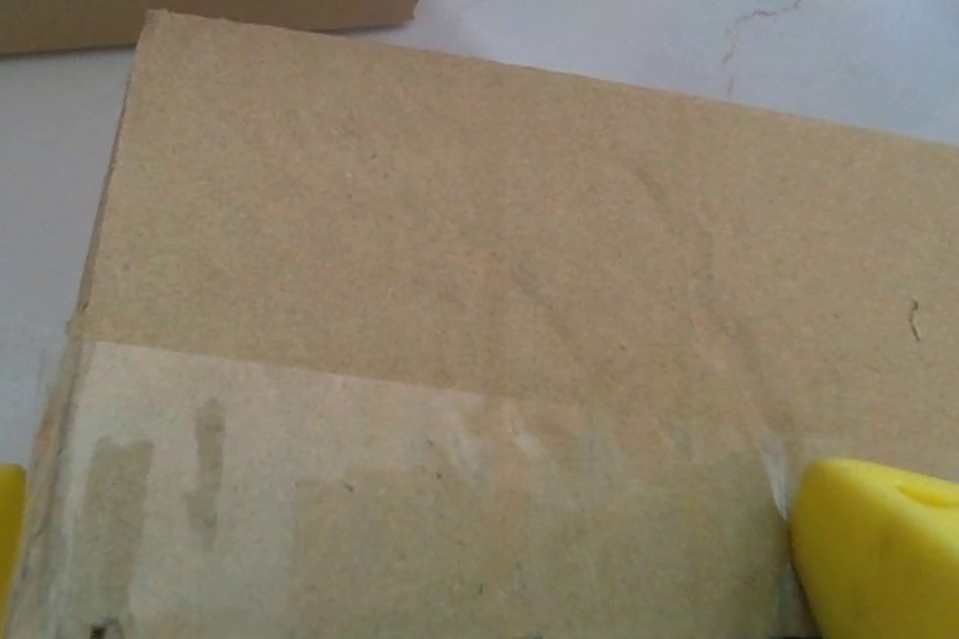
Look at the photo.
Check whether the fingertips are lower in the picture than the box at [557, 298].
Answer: yes
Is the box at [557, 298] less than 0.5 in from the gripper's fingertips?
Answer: no
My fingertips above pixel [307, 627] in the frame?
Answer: yes
